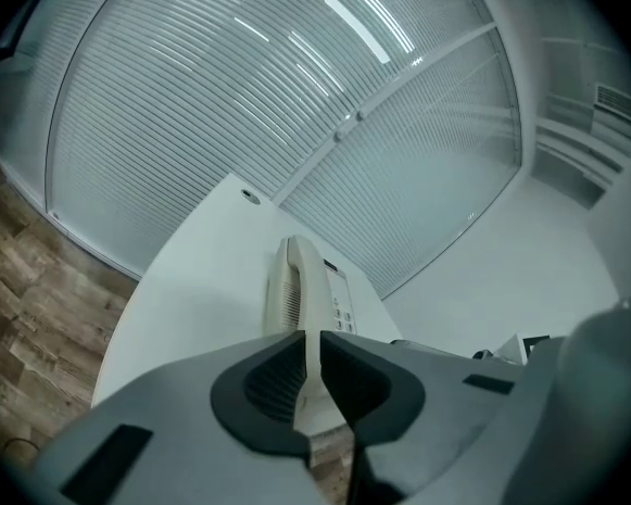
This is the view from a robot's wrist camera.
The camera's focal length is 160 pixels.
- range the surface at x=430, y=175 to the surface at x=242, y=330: 92 centimetres
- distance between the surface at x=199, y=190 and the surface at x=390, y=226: 84 centimetres
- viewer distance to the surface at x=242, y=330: 16 centimetres
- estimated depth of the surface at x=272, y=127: 43 centimetres
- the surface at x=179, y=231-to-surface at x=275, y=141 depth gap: 28 centimetres
